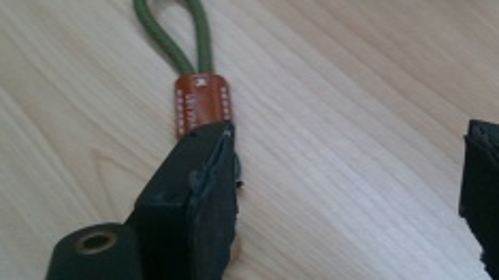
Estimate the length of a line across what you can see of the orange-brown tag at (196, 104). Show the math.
True size ≈ 2.4 cm
Endpoints: (177, 107), (230, 101)
Apparent size = √((230 − 177)² + (107 − 101)²) = 53 px
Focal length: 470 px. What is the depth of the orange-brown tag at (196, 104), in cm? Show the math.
Depth = focal length × true size ÷ apparent size = 470 × 2.4 ÷ 53 = 21.3 cm
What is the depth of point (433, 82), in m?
0.228
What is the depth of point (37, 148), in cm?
21.1
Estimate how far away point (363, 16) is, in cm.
24.1
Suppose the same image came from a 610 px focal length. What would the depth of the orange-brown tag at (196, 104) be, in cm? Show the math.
Depth = focal length × true size ÷ apparent size = 610 × 2.4 ÷ 53 = 27.6 cm
